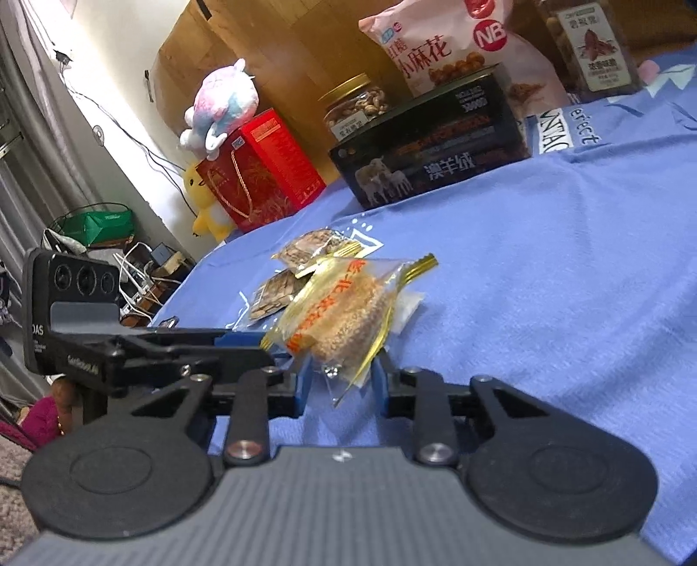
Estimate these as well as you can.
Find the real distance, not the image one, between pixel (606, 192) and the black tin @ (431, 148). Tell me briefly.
169 millimeters

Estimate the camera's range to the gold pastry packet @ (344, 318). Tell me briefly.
About 145 millimeters from the camera.

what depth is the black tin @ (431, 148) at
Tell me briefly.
Estimated at 274 millimeters.

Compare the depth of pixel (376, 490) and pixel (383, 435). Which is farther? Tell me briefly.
Probably pixel (383, 435).

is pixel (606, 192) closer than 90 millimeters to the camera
Nope

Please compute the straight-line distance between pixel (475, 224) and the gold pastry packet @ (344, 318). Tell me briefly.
roughly 120 millimeters

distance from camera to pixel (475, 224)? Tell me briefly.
204 millimeters or so.

